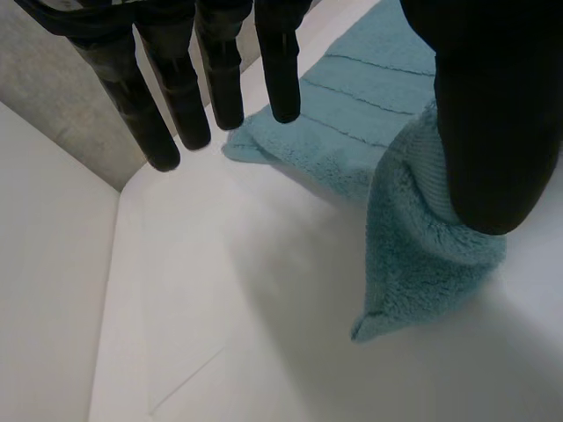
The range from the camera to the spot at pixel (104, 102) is 0.611m.
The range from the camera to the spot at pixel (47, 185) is 0.490m.
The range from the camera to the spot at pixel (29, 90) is 0.571m.
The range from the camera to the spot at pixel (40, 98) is 0.580m.
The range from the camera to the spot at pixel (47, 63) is 0.563m.
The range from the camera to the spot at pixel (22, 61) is 0.552m.
